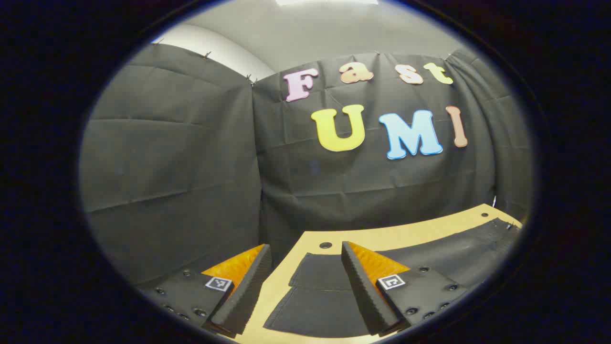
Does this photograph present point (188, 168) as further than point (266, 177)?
No

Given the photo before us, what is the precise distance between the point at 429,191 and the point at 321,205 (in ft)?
2.397

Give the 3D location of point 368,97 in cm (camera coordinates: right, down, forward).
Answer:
(39.7, -55.6, 79.3)

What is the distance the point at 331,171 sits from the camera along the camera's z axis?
915 millimetres

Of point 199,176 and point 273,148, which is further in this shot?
point 273,148

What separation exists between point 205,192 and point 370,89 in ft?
4.082

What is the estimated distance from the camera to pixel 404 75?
70.9 centimetres

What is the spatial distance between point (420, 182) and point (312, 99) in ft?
3.021

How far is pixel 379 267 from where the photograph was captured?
0.081m

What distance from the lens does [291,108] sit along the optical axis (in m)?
0.950

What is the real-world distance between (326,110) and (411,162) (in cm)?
64.2

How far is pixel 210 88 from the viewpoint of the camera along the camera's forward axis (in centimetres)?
70.8

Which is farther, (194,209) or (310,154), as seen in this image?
(310,154)

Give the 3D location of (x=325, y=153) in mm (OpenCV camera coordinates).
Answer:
(117, -146, 915)

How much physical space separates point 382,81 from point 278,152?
0.919 meters

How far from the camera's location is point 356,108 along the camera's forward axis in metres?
0.828

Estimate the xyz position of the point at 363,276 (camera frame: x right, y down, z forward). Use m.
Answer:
(0.037, 0.074, 0.073)

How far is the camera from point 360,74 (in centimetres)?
78.7

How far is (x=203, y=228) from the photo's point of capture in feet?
2.257

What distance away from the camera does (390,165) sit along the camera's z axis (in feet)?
2.610

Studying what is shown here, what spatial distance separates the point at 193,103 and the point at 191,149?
324mm
